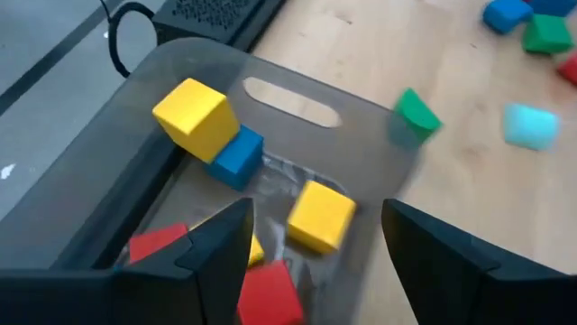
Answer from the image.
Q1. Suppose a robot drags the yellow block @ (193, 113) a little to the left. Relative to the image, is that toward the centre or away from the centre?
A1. Away from the centre.

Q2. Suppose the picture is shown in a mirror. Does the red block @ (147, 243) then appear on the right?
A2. Yes.

